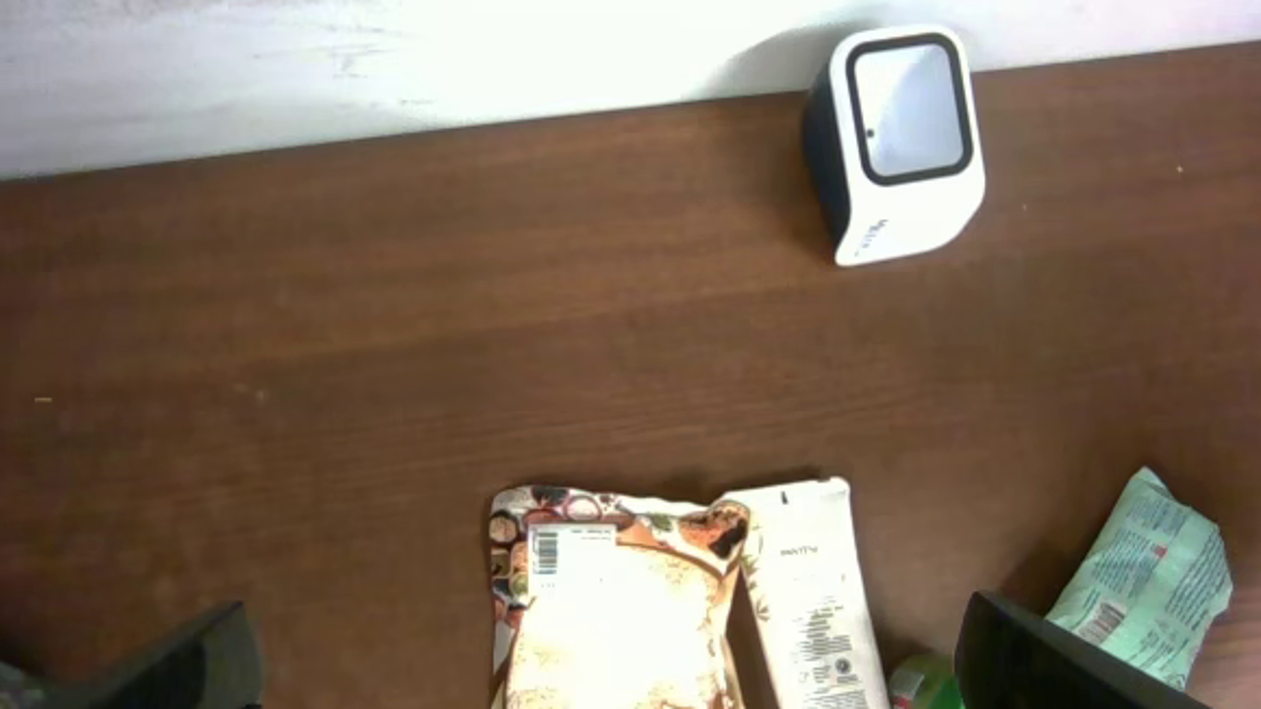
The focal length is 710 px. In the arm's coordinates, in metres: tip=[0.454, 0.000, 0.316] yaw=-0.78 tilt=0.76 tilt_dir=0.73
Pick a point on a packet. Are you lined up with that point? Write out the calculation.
Packet: pixel (614, 566)
Going straight down, the gripper lands at: (582, 614)
Error right in the picture ≈ 0.017 m
Error up in the picture ≈ 0.025 m
Picture right, in the arm's axes = (cos(yaw), sin(yaw)) = (cos(-0.78), sin(-0.78)) = (0.711, -0.703)
Picture up, in the arm's axes = (-sin(yaw), cos(yaw)) = (0.703, 0.711)
Move = error right * picture right + error up * picture up = 0.017 * (0.711, -0.703) + 0.025 * (0.703, 0.711) = (0.030, 0.006) m
Target = tip + move = (0.454, 0.000) + (0.030, 0.006) = (0.484, 0.006) m
Length of the move = sqrt(0.030^2 + 0.006^2) = 0.031 m
Lined up (within 0.02 m)? 0.031 >= 0.02, so no
